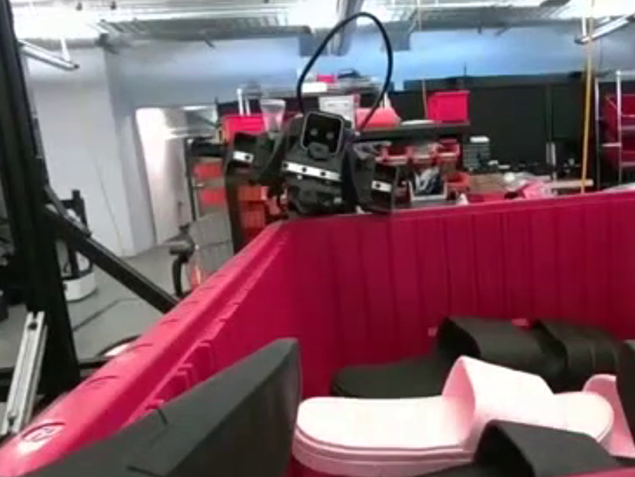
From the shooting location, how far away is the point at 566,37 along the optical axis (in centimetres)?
504.9

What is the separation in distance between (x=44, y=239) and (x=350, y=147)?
16.19 inches

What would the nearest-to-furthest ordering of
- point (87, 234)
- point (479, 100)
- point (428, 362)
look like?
1. point (428, 362)
2. point (87, 234)
3. point (479, 100)

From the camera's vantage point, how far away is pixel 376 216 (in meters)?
0.60

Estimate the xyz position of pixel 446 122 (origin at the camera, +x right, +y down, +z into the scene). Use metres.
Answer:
(0.530, -0.473, 2.275)

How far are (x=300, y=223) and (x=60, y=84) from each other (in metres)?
5.51

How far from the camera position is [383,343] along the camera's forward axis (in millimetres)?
616

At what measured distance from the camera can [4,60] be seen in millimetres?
723

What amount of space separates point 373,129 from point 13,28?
1662 mm

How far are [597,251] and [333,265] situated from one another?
30.3 centimetres

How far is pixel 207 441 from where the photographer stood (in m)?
0.07

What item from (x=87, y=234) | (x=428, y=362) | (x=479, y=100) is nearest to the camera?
(x=428, y=362)

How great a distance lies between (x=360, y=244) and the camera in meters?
0.60

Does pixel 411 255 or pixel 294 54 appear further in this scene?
pixel 294 54

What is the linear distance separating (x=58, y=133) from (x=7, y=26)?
515.7 centimetres

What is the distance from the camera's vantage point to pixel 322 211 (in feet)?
2.09

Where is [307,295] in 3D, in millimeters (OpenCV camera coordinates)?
(-9, 59, 590)

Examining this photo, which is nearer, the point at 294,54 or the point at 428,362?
the point at 428,362

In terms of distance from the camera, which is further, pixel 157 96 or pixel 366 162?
pixel 157 96

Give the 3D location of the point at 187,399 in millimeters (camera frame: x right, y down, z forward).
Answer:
(-18, 22, 80)

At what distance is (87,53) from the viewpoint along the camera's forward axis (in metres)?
5.46

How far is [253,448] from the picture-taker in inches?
3.26

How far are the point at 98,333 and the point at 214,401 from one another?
4.36 meters
